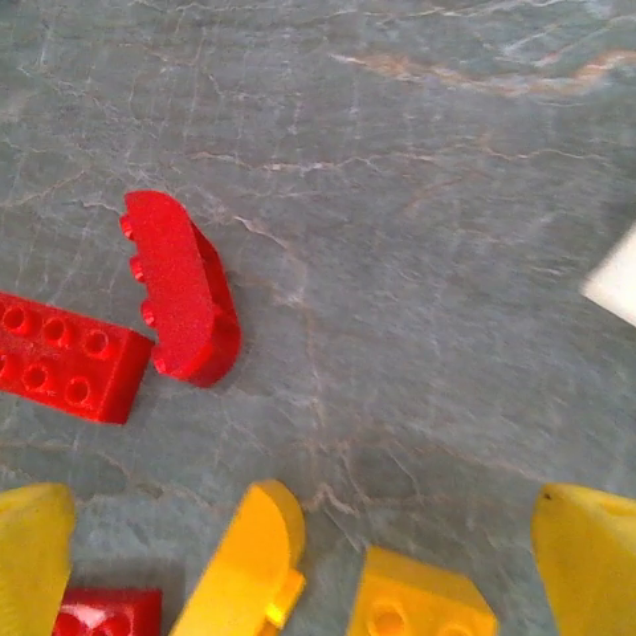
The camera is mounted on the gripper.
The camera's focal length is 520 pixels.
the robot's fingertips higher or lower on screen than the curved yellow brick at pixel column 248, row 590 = higher
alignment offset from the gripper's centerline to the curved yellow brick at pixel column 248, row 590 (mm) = 14 left; 50 down
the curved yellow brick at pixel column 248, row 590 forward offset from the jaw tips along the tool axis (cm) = 2.0
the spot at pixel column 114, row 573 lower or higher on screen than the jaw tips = lower
